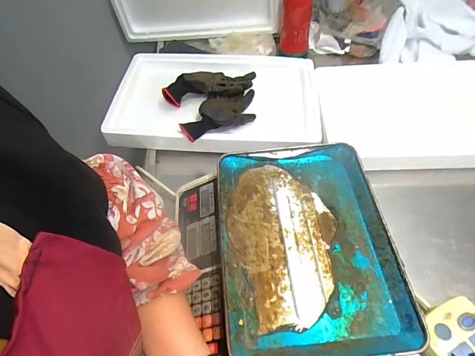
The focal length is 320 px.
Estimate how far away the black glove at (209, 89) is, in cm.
76.1
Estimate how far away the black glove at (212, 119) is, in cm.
70.5
